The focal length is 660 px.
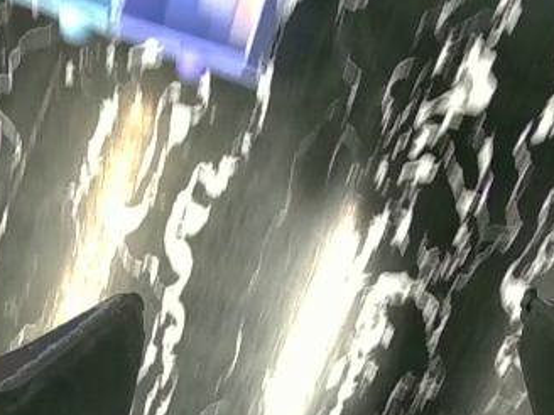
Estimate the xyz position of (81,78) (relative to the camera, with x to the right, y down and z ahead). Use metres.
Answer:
(-0.126, -0.084, 0.444)

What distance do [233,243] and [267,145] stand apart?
67mm

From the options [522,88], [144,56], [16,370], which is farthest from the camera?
[144,56]

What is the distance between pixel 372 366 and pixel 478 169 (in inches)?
5.70

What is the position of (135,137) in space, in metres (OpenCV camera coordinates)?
(-0.091, -0.045, 0.441)

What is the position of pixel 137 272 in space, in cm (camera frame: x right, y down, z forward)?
(-9.2, 4.3, 44.9)

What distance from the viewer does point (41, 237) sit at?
458 millimetres

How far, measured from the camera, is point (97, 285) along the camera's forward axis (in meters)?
0.455

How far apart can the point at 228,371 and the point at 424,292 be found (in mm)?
141

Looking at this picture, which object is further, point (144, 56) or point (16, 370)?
point (144, 56)

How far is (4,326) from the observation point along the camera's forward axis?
1.539 ft

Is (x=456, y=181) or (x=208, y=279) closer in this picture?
(x=456, y=181)

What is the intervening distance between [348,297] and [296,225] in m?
0.058

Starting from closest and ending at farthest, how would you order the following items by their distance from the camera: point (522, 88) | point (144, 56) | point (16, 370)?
point (16, 370) → point (522, 88) → point (144, 56)

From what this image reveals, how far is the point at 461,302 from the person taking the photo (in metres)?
0.414

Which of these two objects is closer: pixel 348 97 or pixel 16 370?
pixel 16 370

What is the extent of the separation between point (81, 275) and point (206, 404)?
0.396 feet

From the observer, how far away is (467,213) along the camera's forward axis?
408mm

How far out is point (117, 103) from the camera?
0.441 m

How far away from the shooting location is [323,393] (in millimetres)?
435

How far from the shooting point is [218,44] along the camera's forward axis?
420 mm

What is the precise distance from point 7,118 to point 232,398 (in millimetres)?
239

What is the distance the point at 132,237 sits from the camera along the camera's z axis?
1.468 feet
